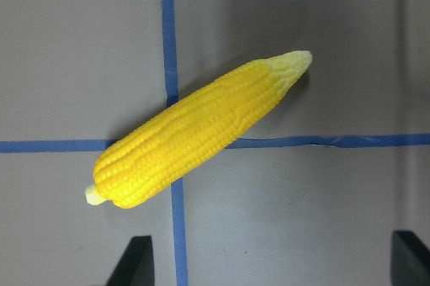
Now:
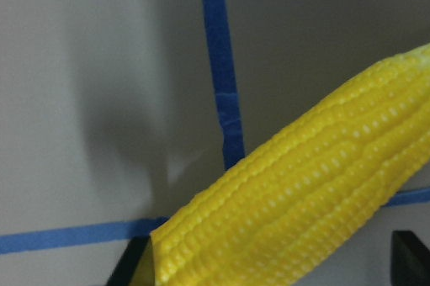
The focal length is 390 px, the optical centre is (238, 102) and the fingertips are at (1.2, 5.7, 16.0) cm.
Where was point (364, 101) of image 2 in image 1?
[234, 77]
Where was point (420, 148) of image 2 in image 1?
[257, 102]
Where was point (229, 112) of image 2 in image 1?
[171, 82]
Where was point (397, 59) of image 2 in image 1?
[256, 60]
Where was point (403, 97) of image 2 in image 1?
[251, 77]
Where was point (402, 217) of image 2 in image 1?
[265, 154]
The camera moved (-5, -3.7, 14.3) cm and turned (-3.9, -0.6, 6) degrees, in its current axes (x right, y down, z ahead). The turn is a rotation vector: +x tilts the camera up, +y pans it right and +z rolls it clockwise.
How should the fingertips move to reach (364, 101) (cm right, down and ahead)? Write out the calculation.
In image 1: (234, 77)
Lens distortion: small
Without the rotation = (234, 77) rotated by (3.9, 0.6, -6) degrees = (234, 51)
Shift in x = 234 - 364 = -130 px
Pixels from centre = 234 - 238 = -4 px
Depth = (focal length × move right - pixels from centre × move ahead) / shift = (390 × (-5) - (-4) × 14.3) / (-130) = (-1950 - (-57.2)) / (-130) = -1892.8 / (-130) = 14.6 cm
Right of the camera = (x - centre x) × depth / focal length = (364 - 238) × 14.6 / 390 = 4.7 cm
Down from the camera = (y - centre y) × depth / focal length = (101 - 102) × 14.6 / 390 = 0.0 cm
Offset = (right, down, depth) - fingertips = (4.7, 0.0, 14.6) - (1.2, 5.7, 16.0) = (3.5, -5.7, -1.4) cm
Between the fingers? no
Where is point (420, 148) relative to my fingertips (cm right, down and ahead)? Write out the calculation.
In image 1: (257, 102)
Lens distortion: small
Without the rotation = (257, 102) rotated by (3.9, 0.6, -6) degrees = (260, 73)
Shift in x = 260 - 420 = -160 px
Pixels from centre = 260 - 238 = 22 px
Depth = (focal length × move right - pixels from centre × move ahead) / shift = (390 × (-5) - 22 × 14.3) / (-160) = (-1950 - 314.6) / (-160) = -2264.6 / (-160) = 14.2 cm
Right of the camera = (x - centre x) × depth / focal length = (420 - 238) × 14.2 / 390 = 6.6 cm
Down from the camera = (y - centre y) × depth / focal length = (148 - 102) × 14.2 / 390 = 1.7 cm
Offset = (right, down, depth) - fingertips = (6.6, 1.7, 14.2) - (1.2, 5.7, 16.0) = (5.4, -4.0, -1.8) cm
Between the fingers? no
